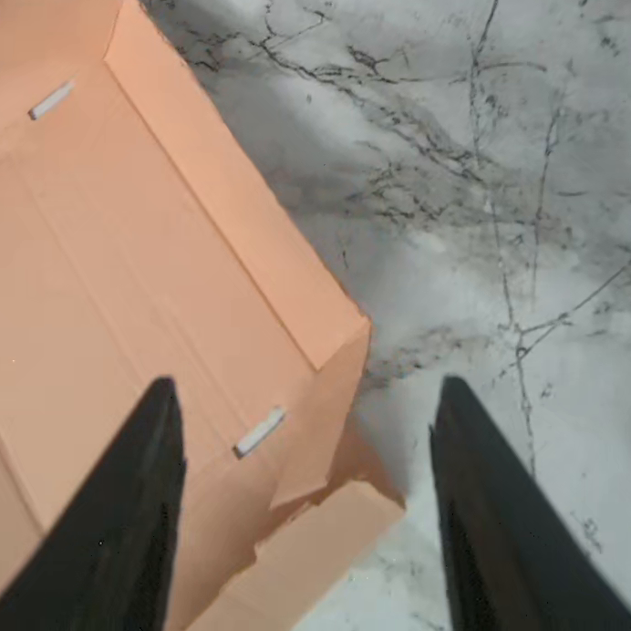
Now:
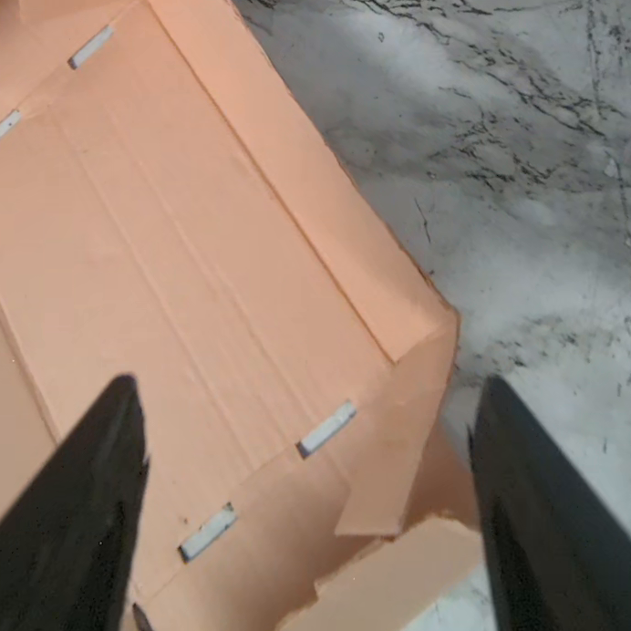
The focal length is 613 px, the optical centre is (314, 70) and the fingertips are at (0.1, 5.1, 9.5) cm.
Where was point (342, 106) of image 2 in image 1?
[276, 155]
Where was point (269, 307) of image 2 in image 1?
[210, 329]
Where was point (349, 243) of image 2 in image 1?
[282, 270]
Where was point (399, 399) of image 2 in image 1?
[321, 402]
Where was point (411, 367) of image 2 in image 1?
[331, 374]
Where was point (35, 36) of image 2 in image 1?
out of view
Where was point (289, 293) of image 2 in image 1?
[228, 316]
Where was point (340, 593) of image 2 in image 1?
[273, 554]
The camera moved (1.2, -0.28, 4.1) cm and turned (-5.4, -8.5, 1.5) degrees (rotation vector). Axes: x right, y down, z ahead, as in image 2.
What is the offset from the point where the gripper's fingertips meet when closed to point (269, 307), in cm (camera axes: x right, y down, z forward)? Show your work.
Same point in image 1: (210, 329)
Lens distortion: small, but non-square pixels can throw off triangulation
Estimated depth ≈ 19.2 cm
Right of the camera ≈ -1.4 cm
Down from the camera ≈ 6.9 cm
Offset = (right, down, depth) - fingertips = (-1.4, 6.9, 19.2) - (0.1, 5.1, 9.5) = (-1.5, 1.8, 9.7) cm
If I closed now, would that point be between the fingertips? no
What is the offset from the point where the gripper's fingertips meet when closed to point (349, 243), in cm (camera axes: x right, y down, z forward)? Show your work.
Same point in image 1: (282, 270)
Lens distortion: small, but non-square pixels can throw off triangulation
Estimated depth ≈ 18.2 cm
Right of the camera ≈ 1.1 cm
Down from the camera ≈ 4.8 cm
Offset = (right, down, depth) - fingertips = (1.1, 4.8, 18.2) - (0.1, 5.1, 9.5) = (1.0, -0.3, 8.7) cm
If I closed now, would that point be between the fingertips? no
